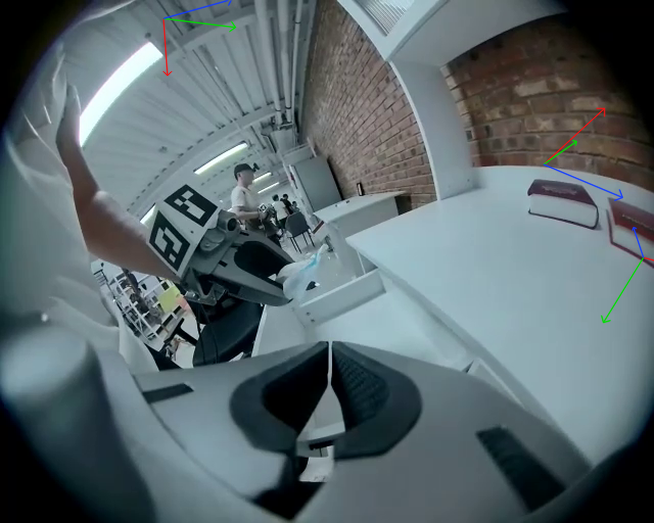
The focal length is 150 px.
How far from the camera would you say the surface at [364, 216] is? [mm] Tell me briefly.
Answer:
1003 mm, roughly.
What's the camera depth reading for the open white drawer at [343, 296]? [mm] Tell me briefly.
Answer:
That's 460 mm.
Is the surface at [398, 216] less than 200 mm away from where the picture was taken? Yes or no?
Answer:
No
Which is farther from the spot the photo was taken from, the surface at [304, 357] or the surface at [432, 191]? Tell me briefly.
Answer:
It would be the surface at [432, 191].
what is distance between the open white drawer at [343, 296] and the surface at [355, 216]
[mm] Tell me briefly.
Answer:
Estimated: 687 mm.
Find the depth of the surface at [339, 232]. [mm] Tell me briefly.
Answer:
1020 mm from the camera.
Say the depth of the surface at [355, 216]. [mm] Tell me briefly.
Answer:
Its depth is about 995 mm.
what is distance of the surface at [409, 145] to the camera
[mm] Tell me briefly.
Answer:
Its depth is about 732 mm.
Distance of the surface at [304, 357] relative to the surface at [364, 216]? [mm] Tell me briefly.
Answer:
Looks like 1027 mm.
